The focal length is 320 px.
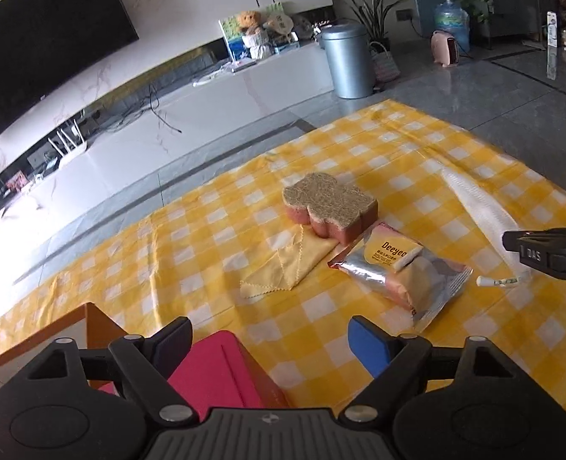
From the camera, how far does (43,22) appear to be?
95.1 centimetres

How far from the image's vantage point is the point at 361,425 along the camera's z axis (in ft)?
0.179

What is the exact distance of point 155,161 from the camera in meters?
1.538

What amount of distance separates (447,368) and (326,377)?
0.197 meters

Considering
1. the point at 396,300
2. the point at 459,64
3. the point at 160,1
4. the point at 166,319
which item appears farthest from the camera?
the point at 459,64

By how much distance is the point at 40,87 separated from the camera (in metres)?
1.140

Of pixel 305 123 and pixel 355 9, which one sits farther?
pixel 355 9

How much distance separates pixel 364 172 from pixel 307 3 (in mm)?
1701

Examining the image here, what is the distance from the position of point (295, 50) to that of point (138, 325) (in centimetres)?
159.7

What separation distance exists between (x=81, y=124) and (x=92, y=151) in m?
0.273

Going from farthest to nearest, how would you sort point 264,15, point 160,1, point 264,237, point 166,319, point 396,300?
1. point 264,15
2. point 160,1
3. point 264,237
4. point 166,319
5. point 396,300

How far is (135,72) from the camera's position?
56.59 inches

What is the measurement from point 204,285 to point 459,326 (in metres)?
0.287

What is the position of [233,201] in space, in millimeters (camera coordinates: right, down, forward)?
(-75, -43, 477)

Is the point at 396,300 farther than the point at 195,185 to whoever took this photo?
No

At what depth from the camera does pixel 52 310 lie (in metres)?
0.416

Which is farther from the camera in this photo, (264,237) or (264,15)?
(264,15)

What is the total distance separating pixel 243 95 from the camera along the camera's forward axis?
1.535 meters

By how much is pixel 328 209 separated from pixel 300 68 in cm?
148.5

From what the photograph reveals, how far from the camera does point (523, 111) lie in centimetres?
115.3

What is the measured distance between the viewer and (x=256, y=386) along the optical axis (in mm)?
162

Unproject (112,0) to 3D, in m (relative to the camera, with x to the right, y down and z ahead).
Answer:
(-0.806, -1.137, 1.063)

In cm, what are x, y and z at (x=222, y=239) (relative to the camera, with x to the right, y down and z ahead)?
(-8.1, 1.3, 41.9)
